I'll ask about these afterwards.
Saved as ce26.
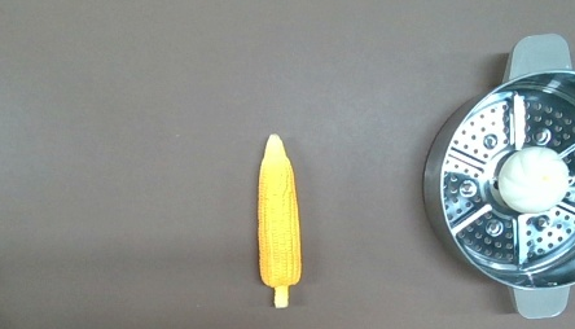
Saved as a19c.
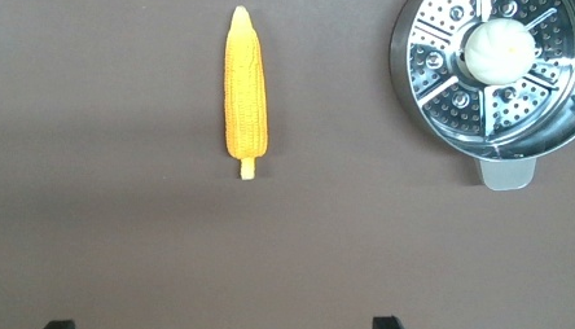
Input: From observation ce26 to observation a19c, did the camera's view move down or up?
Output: Down
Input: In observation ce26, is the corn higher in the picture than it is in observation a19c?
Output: No
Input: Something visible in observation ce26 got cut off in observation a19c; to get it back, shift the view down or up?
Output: Up
